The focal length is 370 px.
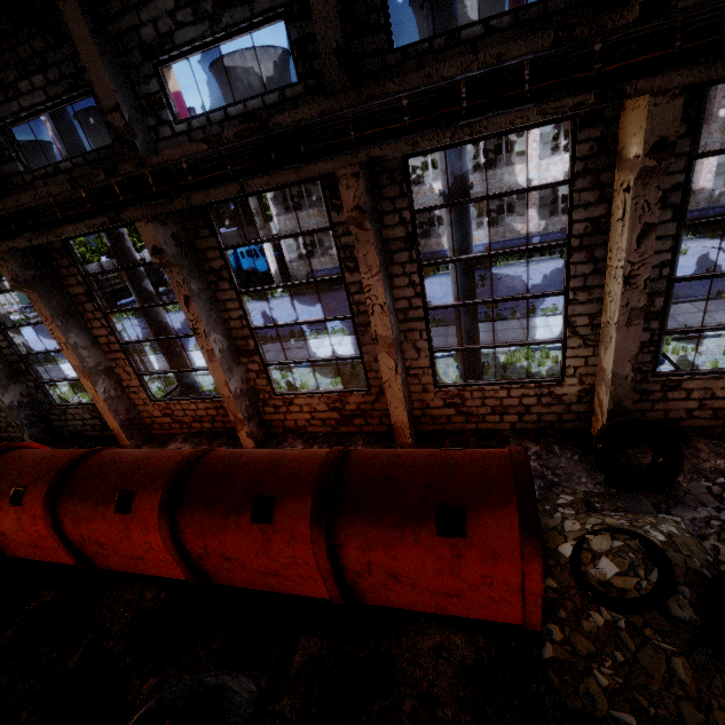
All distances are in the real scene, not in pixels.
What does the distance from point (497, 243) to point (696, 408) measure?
1841 centimetres

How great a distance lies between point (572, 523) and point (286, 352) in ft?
46.3

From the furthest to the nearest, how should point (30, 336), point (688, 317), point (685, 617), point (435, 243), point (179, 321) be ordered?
point (30, 336)
point (179, 321)
point (435, 243)
point (688, 317)
point (685, 617)

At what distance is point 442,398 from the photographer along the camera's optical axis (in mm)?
9123

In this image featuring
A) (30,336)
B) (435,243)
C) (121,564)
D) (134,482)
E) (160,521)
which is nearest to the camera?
(160,521)

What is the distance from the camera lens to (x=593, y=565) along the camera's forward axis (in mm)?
5531

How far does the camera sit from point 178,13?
258 inches

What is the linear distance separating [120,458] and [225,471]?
2.80m

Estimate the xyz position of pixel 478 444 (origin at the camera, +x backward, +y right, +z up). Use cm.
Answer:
(-894, 283, -202)

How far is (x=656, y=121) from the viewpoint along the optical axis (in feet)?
16.5

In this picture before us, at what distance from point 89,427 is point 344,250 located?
1180 centimetres

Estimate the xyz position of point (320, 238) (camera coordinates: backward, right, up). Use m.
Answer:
(-35.49, -4.08, 11.95)

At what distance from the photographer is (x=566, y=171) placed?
22276 mm

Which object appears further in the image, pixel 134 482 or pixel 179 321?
pixel 179 321

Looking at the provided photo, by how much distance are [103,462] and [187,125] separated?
7149 millimetres

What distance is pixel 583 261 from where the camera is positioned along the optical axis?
695cm

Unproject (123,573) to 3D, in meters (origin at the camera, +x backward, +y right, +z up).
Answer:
(-7.62, -4.99, -4.40)

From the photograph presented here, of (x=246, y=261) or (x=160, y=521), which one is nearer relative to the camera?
(x=160, y=521)

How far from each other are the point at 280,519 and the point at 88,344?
8.81 metres

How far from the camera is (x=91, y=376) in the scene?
10708 millimetres

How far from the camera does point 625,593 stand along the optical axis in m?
5.10

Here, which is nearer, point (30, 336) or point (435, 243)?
point (435, 243)

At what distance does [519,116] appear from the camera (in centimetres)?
536
